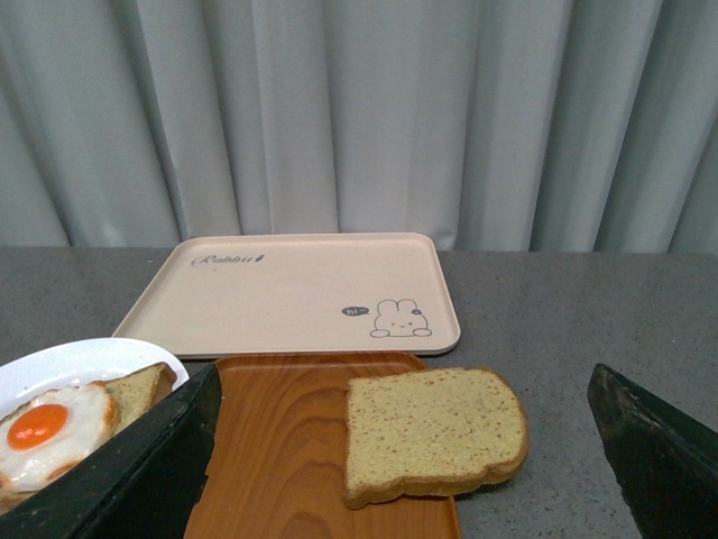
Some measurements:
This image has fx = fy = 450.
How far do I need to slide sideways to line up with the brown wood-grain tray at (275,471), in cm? 7.5 centimetres left
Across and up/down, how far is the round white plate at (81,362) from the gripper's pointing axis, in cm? 27.9 centimetres left / 21.9 centimetres down
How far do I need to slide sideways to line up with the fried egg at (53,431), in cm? 23.3 centimetres left
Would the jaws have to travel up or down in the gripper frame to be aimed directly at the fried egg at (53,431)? down
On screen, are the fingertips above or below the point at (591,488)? above
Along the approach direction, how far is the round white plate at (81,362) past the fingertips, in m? about 0.253 metres
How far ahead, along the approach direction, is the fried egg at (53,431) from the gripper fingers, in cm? about 14.6 centimetres
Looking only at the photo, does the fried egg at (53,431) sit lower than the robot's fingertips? yes
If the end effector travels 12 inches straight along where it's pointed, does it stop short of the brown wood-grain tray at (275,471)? no
